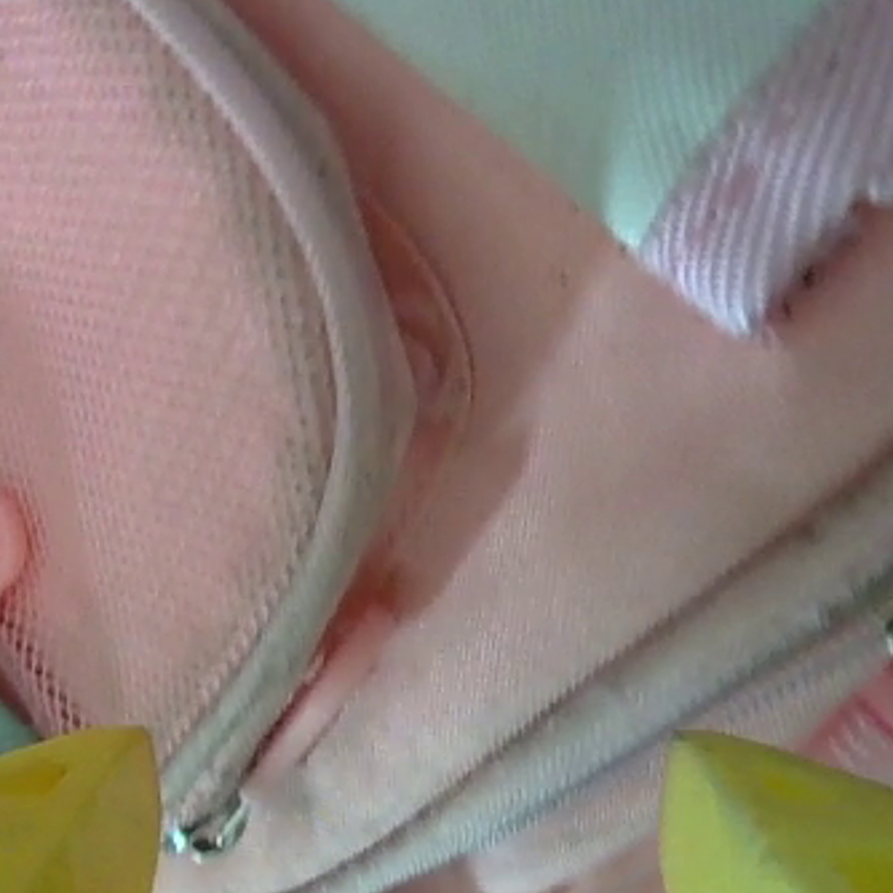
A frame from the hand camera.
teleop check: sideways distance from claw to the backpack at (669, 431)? I'd say 2.4cm to the right.
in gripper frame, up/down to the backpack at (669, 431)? Move 2.7cm up.
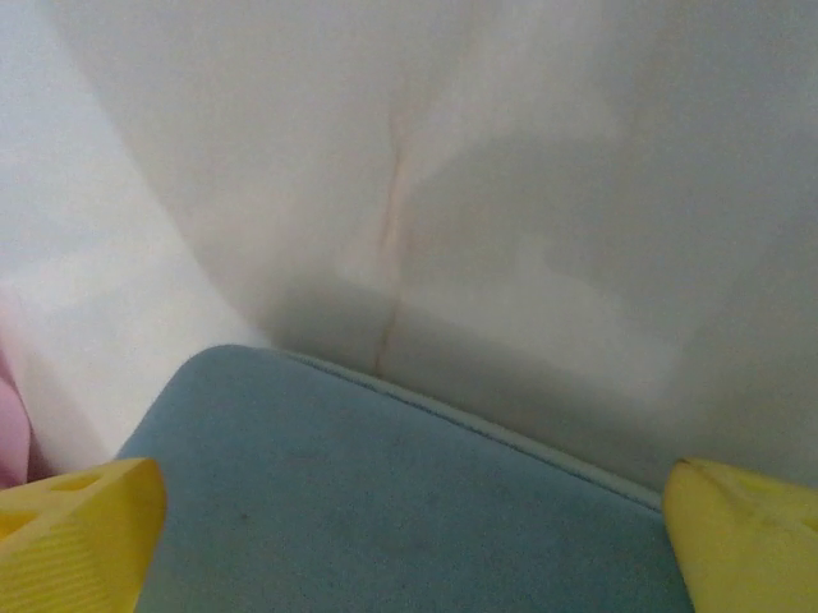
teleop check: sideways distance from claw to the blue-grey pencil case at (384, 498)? I'd say 0.5cm to the left.
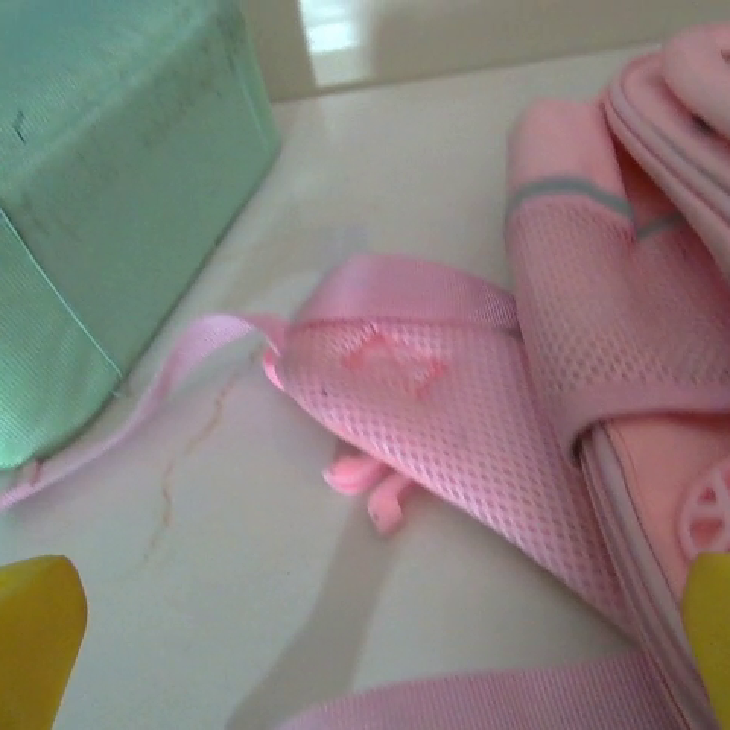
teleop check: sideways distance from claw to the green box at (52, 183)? I'd say 11.3cm to the left.
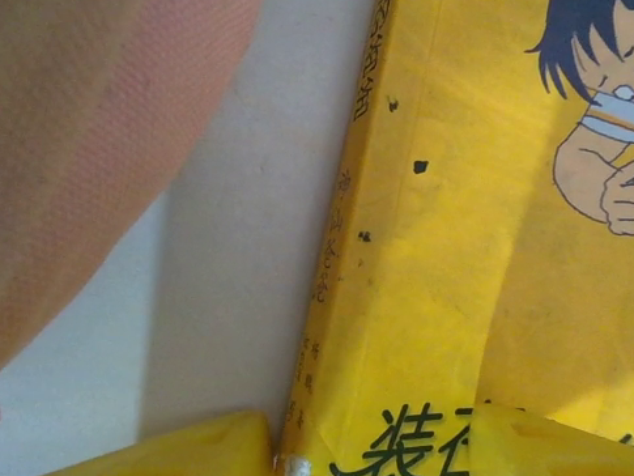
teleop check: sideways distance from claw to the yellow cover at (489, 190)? I'd say 2.1cm to the right.
